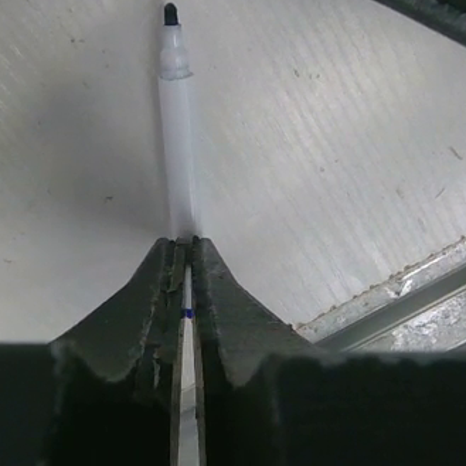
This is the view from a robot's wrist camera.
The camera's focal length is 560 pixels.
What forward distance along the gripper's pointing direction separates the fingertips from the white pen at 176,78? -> ~27 mm
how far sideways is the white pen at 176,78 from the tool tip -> 3 mm to the left
